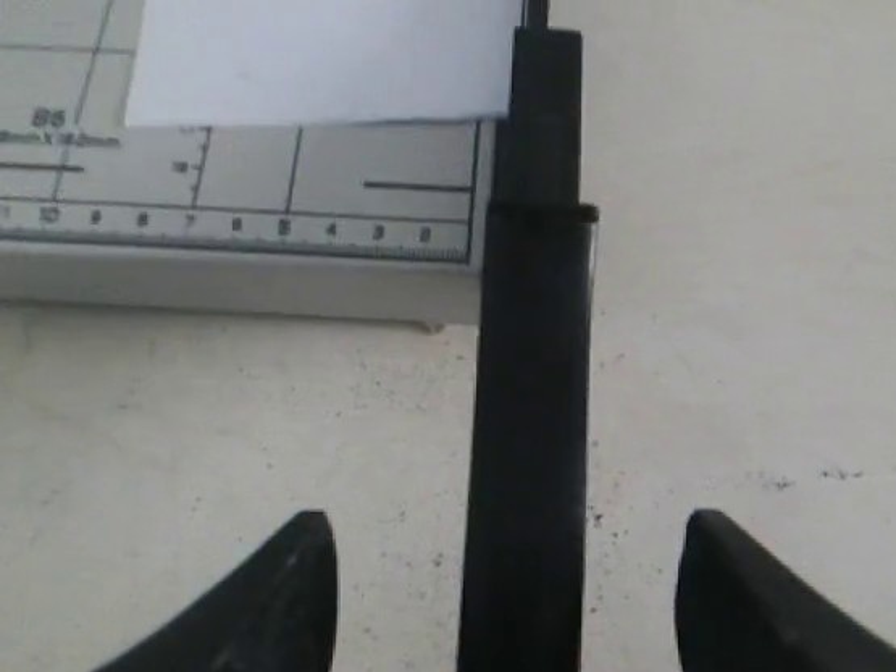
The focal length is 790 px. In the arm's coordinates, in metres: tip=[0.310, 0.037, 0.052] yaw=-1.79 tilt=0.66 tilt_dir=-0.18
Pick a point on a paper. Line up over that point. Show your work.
Paper: pixel (223, 63)
Spot straight below the gripper: (511, 564)
Offset right in the picture ~ -0.068 m
Offset up in the picture ~ 0.113 m
Picture right, in the arm's axes = (cos(yaw), sin(yaw)) = (cos(-1.79), sin(-1.79)) = (-0.217, -0.976)
Picture up, in the arm's axes = (-sin(yaw), cos(yaw)) = (0.976, -0.217)
Move = offset right * picture right + offset up * picture up = -0.068 * (-0.217, -0.976) + 0.113 * (0.976, -0.217) = (0.125, 0.042) m
New position = tip + move = (0.310, 0.037) + (0.125, 0.042) = (0.435, 0.079) m
Distance to move = sqrt(0.125**2 + 0.042**2) = 0.132 m
Already lined up (within 0.02 m)? 0.132 >= 0.02, so no
